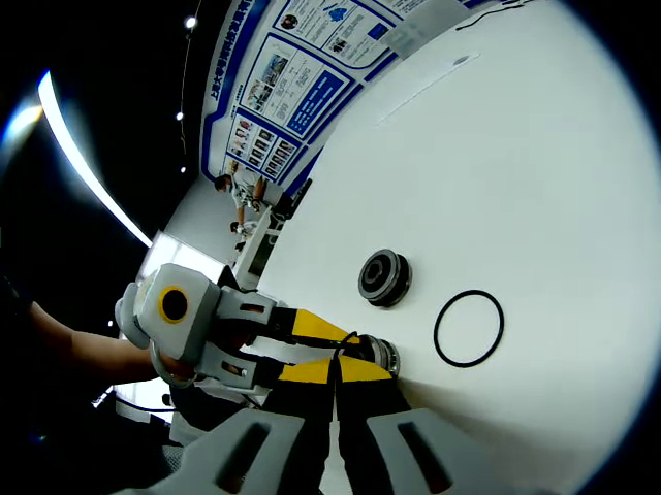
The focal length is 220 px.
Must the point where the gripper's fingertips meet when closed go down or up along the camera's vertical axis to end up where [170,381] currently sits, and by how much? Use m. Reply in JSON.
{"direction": "down", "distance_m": 0.075}

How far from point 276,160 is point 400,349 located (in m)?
3.570

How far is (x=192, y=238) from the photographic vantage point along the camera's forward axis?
398.6 centimetres

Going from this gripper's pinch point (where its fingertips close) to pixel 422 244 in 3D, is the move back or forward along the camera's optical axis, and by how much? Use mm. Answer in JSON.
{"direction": "forward", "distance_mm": 35}

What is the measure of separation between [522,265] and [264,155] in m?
3.641

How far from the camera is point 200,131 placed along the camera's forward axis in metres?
2.836

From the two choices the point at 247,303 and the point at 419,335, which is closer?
the point at 419,335

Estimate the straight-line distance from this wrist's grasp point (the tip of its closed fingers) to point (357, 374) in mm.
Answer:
45

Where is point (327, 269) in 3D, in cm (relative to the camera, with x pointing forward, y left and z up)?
(28.1, 0.9, -2.0)

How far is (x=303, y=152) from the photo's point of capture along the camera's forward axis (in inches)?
113.26

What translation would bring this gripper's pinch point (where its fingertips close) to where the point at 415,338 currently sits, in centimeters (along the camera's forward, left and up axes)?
(0.1, -4.8, 0.8)

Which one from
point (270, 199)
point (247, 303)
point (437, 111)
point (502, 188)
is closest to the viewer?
point (502, 188)

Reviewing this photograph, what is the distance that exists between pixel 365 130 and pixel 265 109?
8.417 ft

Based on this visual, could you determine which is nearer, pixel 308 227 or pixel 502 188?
pixel 502 188

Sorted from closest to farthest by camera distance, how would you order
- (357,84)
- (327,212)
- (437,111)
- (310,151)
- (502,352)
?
(502,352) → (437,111) → (327,212) → (357,84) → (310,151)

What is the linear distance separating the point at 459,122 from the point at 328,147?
0.677 meters

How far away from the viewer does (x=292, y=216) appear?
68.2 cm

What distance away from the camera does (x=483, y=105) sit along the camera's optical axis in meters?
0.151

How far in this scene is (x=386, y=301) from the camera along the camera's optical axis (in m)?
0.154

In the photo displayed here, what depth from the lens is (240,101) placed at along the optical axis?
218.0 cm

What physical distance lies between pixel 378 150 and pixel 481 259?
0.291m

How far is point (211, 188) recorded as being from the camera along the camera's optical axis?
4266mm

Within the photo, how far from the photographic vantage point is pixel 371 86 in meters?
1.690

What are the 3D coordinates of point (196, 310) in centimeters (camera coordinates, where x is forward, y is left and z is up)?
(14.0, 10.6, -4.4)

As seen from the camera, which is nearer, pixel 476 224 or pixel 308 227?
pixel 476 224

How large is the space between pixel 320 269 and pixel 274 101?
2.733 m

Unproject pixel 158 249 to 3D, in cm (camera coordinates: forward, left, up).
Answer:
(357.6, 379.1, 11.7)
